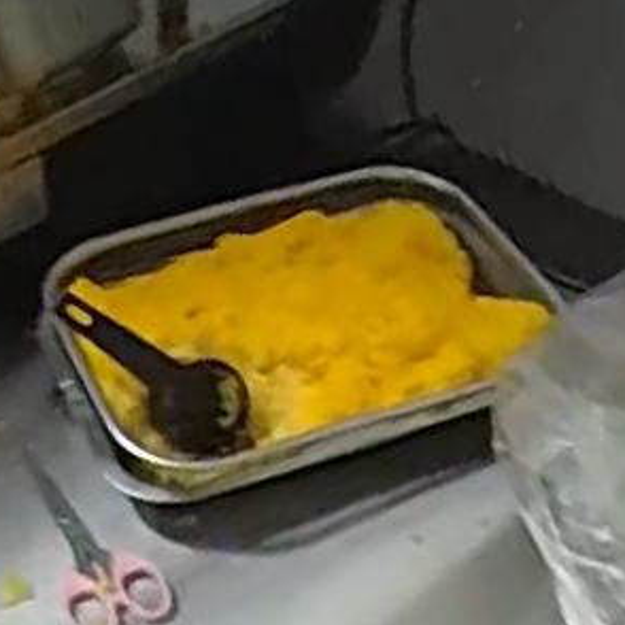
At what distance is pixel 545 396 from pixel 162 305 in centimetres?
25.3

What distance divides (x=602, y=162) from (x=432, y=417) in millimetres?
647

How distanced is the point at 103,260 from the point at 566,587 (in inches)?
14.40

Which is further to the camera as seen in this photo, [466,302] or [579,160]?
[579,160]

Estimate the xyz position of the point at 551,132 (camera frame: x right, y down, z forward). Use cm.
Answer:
(22.4, -16.9, 133.7)

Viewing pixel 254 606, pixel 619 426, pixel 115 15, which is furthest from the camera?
pixel 115 15

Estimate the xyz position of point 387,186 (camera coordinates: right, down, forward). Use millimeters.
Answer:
(50, -85, 935)

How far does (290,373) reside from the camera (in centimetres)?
81.0

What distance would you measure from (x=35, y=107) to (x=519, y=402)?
1.215ft

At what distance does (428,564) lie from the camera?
2.514 feet

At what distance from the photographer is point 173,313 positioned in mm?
842

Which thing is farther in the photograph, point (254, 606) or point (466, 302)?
point (466, 302)

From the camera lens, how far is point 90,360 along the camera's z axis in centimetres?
77.0

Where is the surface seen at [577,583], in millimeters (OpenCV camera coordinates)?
(127, 132, 673)

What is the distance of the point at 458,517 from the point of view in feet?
2.598

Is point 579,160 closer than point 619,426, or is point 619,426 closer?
point 619,426

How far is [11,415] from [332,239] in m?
0.235

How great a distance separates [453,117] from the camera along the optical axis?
1320mm

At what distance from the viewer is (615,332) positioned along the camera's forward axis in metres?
0.768

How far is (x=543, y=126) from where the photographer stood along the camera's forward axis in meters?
1.333

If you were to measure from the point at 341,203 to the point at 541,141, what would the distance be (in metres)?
0.467

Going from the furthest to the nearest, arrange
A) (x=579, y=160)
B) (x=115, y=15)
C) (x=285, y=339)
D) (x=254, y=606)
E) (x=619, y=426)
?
(x=579, y=160) > (x=115, y=15) > (x=285, y=339) > (x=254, y=606) > (x=619, y=426)

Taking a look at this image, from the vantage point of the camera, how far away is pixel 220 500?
76.0 cm
